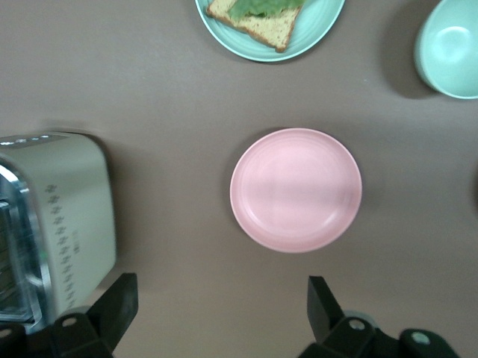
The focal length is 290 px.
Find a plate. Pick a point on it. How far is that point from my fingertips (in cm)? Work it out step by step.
Where the fingertips would meet: at (223, 291), depth ≈ 16.4 cm
Plate: at (296, 182), depth ≈ 45.9 cm
Ahead = object depth - fingertip depth = 45.9 - 16.4 = 29.5 cm
Right of the fingertips ≈ 9.7 cm
Down from the fingertips ≈ -6.2 cm
Straight-line distance = √(ahead² + right² + down²) = √(29.5² + 9.7² + (-6.2)²) = 31.7 cm
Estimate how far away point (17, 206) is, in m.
0.30
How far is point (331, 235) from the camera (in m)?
0.46
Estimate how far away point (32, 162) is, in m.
0.32
